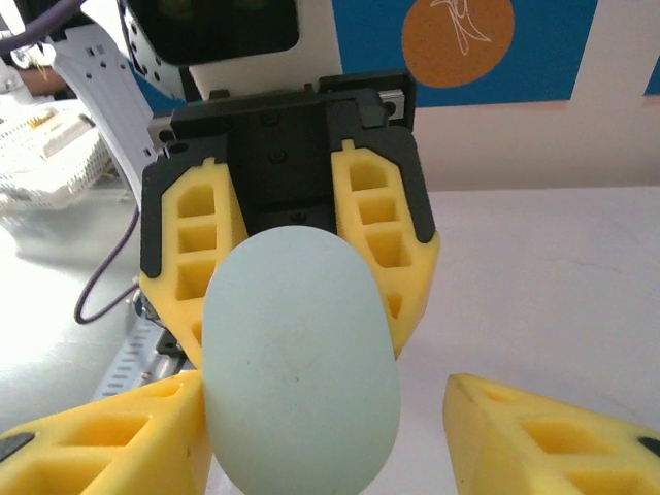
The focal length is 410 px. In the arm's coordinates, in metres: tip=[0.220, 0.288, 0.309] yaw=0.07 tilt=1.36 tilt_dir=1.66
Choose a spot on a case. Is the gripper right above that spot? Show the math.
Case: pixel (299, 361)
Where the gripper would land: (333, 392)
Offset right in the picture ~ -0.005 m
Offset up in the picture ~ -0.003 m
Picture right, in the arm's axes = (cos(yaw), sin(yaw)) = (cos(0.07), sin(0.07)) = (0.998, 0.070)
Picture up, in the arm's axes = (-sin(yaw), cos(yaw)) = (-0.070, 0.998)
Move = offset right * picture right + offset up * picture up = -0.005 * (0.998, 0.070) + (-0.003) * (-0.070, 0.998) = (-0.005, -0.003) m
Target = tip + move = (0.220, 0.288) + (-0.005, -0.003) = (0.215, 0.285) m
Length of the move = sqrt((-0.005)**2 + (-0.003)**2) = 0.006 m
Lined up (within 0.02 m)? 0.006 < 0.02, so yes
